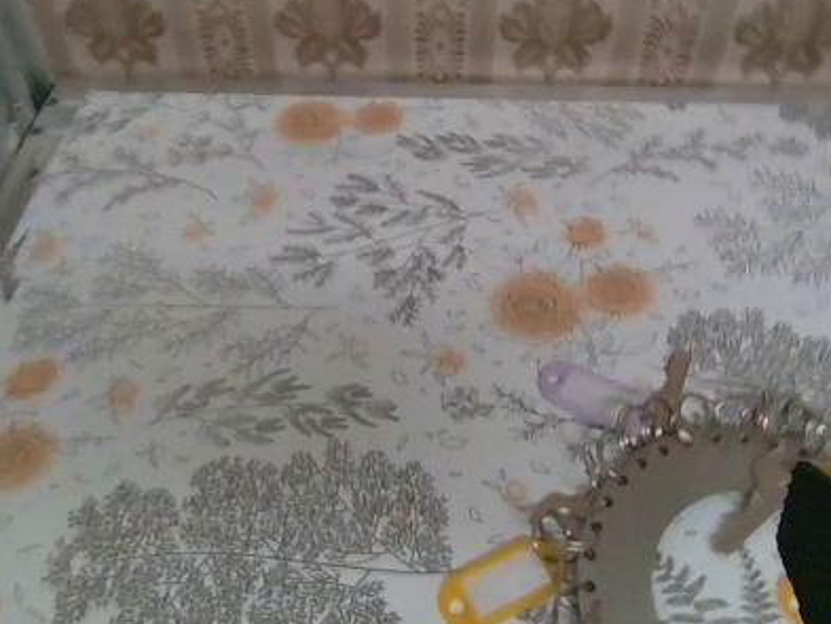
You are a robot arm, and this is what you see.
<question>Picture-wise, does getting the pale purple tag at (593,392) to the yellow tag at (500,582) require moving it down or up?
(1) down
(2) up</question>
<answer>1</answer>
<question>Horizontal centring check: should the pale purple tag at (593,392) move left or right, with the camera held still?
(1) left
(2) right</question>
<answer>1</answer>
